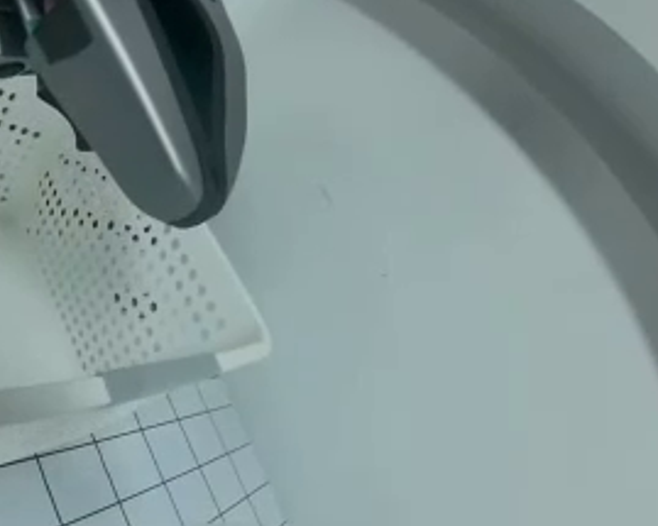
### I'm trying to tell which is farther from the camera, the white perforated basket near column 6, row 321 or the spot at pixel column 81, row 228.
the spot at pixel column 81, row 228

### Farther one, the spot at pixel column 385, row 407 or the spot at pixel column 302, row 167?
the spot at pixel column 302, row 167

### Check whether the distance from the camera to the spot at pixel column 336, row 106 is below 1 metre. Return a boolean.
true

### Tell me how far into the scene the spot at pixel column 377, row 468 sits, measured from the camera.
0.545 metres

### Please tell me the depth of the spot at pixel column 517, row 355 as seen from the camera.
0.538 metres

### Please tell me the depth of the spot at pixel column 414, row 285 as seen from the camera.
0.612 metres

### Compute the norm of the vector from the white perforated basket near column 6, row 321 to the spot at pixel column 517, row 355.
0.647 metres

